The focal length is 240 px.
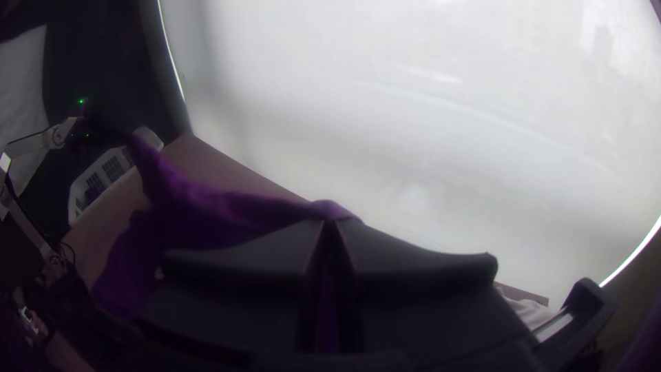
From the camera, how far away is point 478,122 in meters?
0.327

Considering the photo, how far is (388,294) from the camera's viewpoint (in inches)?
1.50

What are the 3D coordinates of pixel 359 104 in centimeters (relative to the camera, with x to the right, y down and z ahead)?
(5.6, -10.4, 45.1)

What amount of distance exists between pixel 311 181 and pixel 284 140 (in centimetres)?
14.6

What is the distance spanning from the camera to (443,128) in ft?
1.224

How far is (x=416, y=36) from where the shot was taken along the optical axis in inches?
12.26

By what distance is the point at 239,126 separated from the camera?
78.3 centimetres

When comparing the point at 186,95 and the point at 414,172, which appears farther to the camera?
the point at 186,95

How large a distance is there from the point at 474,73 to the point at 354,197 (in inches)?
16.86

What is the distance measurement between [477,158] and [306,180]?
0.491m

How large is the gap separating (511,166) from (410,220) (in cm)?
28.1

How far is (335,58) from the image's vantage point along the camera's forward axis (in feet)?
1.383

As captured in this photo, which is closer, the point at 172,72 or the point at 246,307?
the point at 246,307

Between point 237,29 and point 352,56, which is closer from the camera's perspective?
point 352,56

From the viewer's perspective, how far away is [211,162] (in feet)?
2.126

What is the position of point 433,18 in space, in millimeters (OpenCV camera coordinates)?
(150, -204, 280)

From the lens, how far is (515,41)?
0.221 meters

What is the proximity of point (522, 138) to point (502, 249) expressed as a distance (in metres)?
0.281

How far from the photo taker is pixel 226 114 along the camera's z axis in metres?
0.811

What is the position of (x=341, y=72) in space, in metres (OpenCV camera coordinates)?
(0.019, -0.163, 0.433)

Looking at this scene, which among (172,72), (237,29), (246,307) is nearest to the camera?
(246,307)

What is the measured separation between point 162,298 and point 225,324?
0.60 inches

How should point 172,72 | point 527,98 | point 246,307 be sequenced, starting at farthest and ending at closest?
point 172,72, point 527,98, point 246,307
